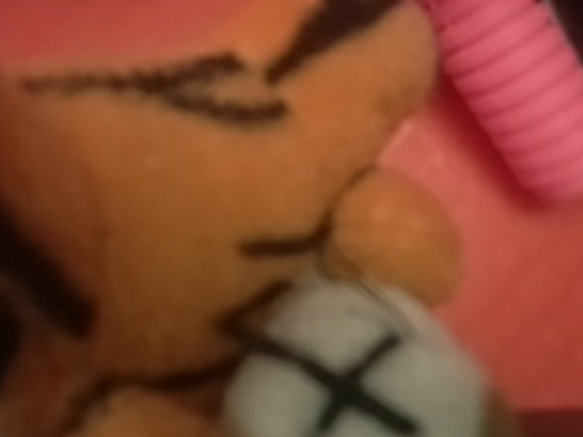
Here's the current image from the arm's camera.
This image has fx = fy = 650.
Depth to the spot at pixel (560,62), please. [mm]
Estimated at 100 mm.
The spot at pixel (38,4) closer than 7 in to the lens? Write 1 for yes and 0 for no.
1
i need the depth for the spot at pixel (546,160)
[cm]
Estimated at 10.2 cm.
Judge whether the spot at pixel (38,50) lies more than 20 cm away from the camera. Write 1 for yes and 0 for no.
0
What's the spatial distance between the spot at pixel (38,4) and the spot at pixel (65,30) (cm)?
0.7 cm
